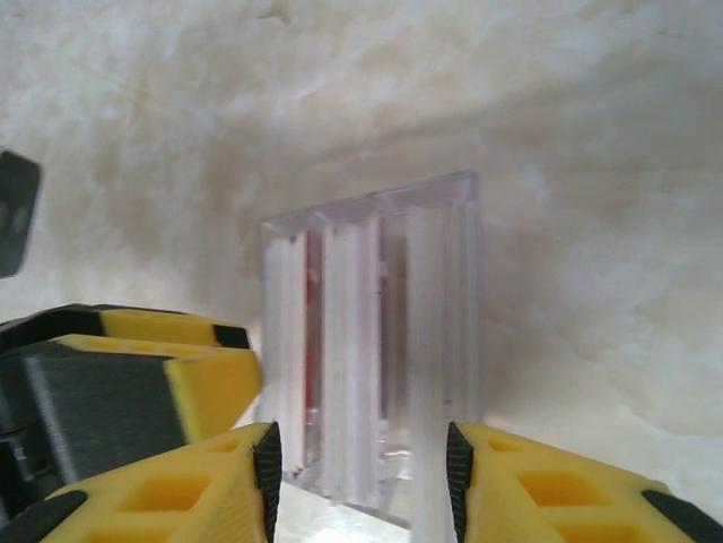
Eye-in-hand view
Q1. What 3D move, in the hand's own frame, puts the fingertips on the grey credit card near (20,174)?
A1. left 0.117m, up 0.038m, forward 0.083m

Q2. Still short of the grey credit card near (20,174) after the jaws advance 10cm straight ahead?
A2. no

